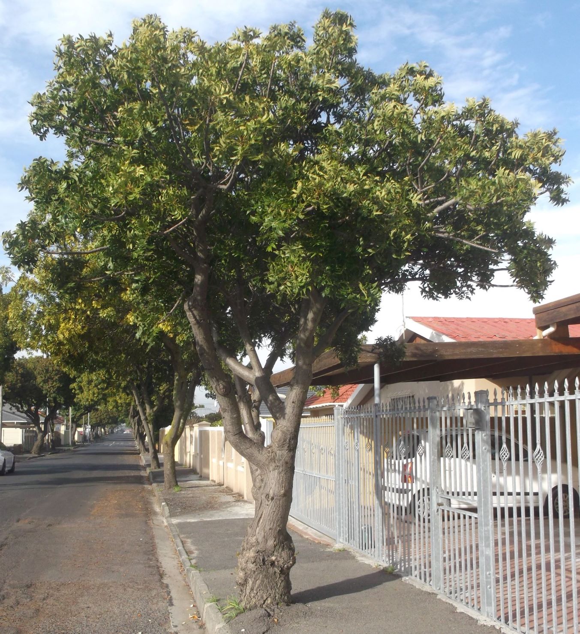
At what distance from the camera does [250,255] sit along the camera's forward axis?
7.85m

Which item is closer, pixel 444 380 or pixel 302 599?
pixel 302 599

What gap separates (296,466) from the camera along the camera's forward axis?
13352mm

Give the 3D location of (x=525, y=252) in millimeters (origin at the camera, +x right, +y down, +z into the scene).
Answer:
(2367, -650, 6836)

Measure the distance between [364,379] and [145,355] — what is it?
9988mm

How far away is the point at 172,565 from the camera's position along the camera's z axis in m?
10.0

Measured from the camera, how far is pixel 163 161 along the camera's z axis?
265 inches

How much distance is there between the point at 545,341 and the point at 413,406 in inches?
126

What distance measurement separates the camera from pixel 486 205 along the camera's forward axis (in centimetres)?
650

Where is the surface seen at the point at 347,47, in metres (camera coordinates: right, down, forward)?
(0.62, -2.89, 7.32)

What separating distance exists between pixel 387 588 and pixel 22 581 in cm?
466

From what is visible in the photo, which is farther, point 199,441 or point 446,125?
point 199,441

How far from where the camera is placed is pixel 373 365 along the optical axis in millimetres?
11273

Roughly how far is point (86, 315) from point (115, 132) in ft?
35.9

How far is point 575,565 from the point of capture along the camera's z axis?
4.88m

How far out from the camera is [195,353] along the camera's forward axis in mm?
18031

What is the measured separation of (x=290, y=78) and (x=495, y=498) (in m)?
4.94

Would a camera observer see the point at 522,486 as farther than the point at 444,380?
No

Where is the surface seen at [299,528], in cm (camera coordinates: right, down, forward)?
(17, 374, 1205)

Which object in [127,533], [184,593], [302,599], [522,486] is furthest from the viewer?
[127,533]

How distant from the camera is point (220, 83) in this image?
660 centimetres

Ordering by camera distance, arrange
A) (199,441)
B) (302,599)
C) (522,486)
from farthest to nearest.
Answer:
(199,441)
(302,599)
(522,486)

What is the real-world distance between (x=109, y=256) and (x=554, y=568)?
5488mm
